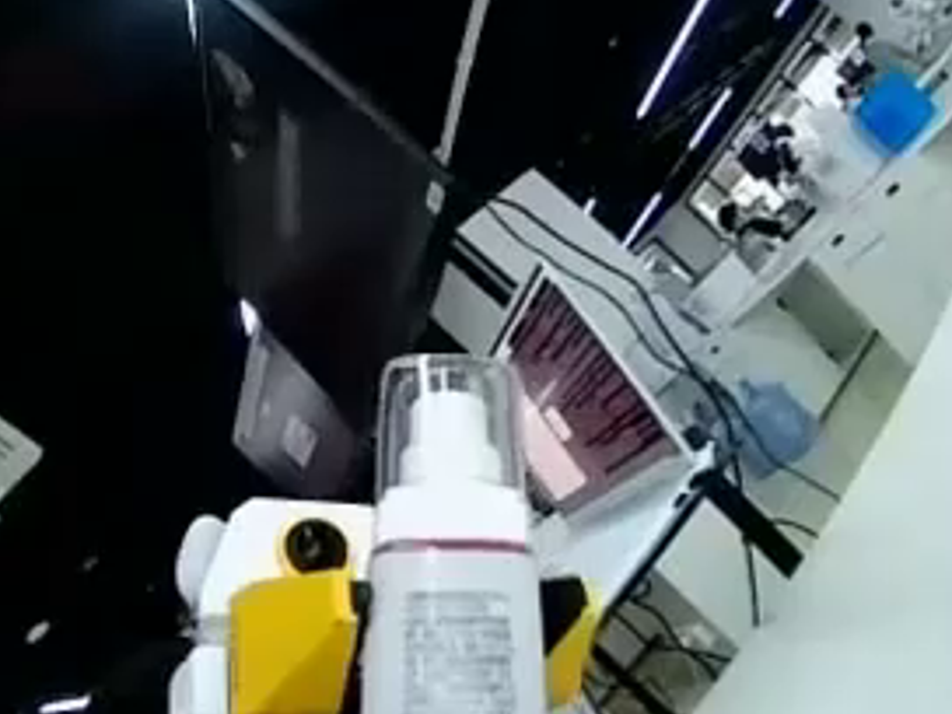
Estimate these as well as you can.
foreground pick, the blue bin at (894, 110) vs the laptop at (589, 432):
The laptop.
